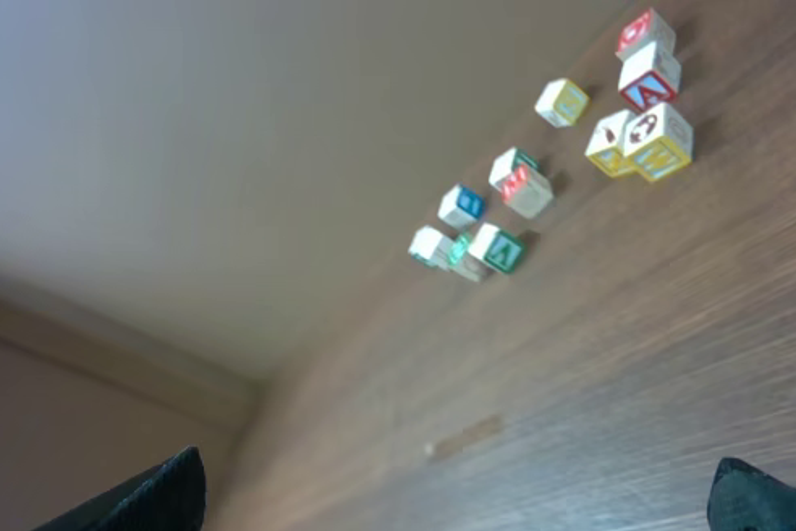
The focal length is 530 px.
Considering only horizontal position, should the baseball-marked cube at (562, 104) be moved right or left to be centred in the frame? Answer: left
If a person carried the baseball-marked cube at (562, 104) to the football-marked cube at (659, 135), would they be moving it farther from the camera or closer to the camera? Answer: closer
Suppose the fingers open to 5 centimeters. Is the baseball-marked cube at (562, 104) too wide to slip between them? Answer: No
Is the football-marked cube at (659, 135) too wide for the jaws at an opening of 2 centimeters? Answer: Yes
